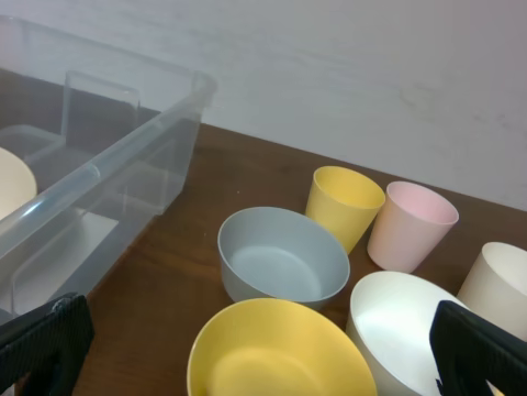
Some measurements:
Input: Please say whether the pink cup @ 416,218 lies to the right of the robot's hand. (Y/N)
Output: Y
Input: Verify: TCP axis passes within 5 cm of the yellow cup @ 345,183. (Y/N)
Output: N
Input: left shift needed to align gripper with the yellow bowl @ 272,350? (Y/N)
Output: N
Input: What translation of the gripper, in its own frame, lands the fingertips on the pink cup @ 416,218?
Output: Move 6.0 in right, 3.5 in down and 9.1 in forward.
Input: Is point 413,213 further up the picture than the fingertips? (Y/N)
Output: Y.
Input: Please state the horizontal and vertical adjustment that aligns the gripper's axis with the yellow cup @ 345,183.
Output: Move 3.8 in right and 3.1 in down.
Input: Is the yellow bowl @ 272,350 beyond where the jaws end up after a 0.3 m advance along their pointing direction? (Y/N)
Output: N
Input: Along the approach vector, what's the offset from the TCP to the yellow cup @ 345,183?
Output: 11.5 in along the approach axis.
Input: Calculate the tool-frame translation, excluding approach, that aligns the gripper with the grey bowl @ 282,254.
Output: Go 1.0 in right and 5.4 in down.
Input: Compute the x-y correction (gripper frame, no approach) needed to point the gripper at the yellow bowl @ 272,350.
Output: Shift 0.5 in right and 5.8 in down.
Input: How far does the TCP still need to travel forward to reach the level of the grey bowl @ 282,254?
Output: Estimated 9.5 in.
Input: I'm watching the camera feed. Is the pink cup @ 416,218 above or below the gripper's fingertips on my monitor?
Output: The pink cup @ 416,218 appears above the gripper's fingertips in the picture.
